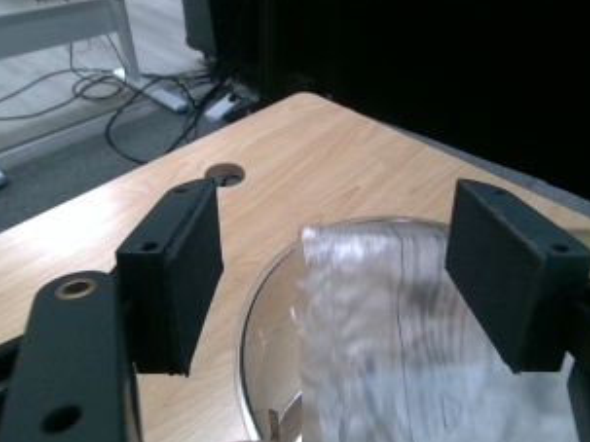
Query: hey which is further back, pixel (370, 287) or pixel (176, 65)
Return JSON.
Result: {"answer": "pixel (176, 65)"}
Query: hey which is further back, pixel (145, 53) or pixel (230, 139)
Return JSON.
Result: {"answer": "pixel (145, 53)"}
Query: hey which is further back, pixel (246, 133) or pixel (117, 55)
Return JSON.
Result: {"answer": "pixel (117, 55)"}
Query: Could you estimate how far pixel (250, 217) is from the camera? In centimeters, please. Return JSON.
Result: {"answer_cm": 46.8}
